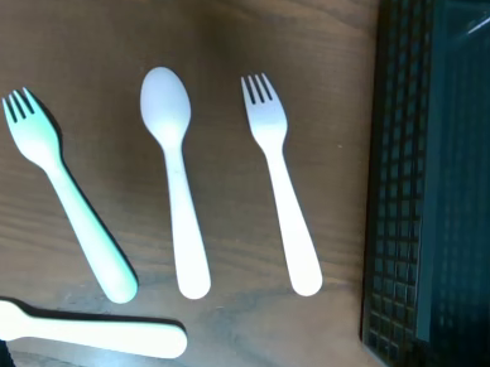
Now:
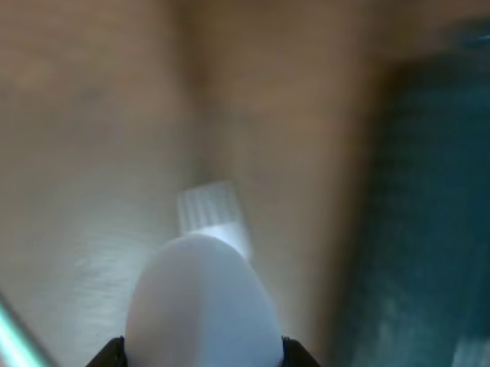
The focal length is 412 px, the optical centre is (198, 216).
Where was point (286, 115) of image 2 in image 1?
[318, 17]
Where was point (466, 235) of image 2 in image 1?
[476, 115]
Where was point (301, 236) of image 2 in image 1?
[339, 117]
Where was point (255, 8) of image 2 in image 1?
out of view
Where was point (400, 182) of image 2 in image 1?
[416, 68]
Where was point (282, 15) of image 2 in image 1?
out of view
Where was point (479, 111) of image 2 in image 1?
[467, 14]
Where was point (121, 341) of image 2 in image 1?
on the gripper
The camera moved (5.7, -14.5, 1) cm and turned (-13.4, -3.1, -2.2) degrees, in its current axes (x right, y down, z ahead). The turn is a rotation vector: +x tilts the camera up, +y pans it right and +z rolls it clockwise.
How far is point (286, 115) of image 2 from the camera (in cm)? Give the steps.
Match in image 1: (318, 17)
Lens distortion: small
Without the rotation = (318, 17) rotated by (13.4, 3.1, 2.2) degrees = (376, -119)
Parallax in y = -119 - 115 = -234 px
Pixels from centre = -119 - 216 = -335 px
Depth = (focal length × move down - pixels from centre × move ahead) / parallax = (412 × (-14.5) - (-335) × 1) / (-234) = (-5974 - (-335)) / (-234) = -5639 / (-234) = 24.1 cm
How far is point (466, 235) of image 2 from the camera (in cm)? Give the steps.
Match in image 1: (476, 115)
Lens distortion: small
Without the rotation = (476, 115) rotated by (13.4, 3.1, 2.2) degrees = (544, 11)
Parallax in y = 11 - 235 = -224 px
Pixels from centre = 11 - 216 = -205 px
Depth = (focal length × move down - pixels from centre × move ahead) / parallax = (412 × (-14.5) - (-205) × 1) / (-224) = (-5974 - (-205)) / (-224) = -5769 / (-224) = 25.8 cm
